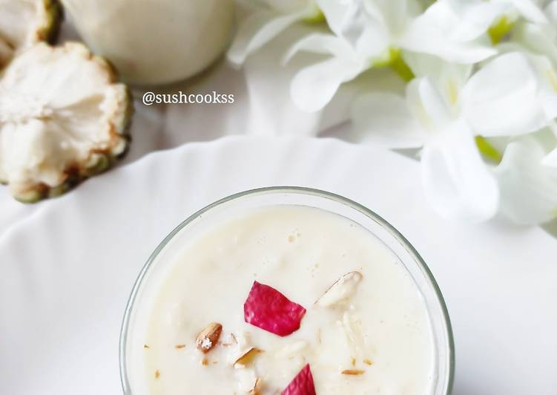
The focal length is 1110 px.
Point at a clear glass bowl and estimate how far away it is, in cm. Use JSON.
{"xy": [279, 198], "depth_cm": 28.5}
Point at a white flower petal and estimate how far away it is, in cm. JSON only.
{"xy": [458, 177], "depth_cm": 30.0}
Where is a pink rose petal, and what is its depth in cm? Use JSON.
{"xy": [272, 310], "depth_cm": 26.1}
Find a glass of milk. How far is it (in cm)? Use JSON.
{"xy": [304, 273], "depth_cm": 27.0}
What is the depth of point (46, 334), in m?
0.30
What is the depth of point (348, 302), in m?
0.27
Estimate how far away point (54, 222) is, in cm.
30.7
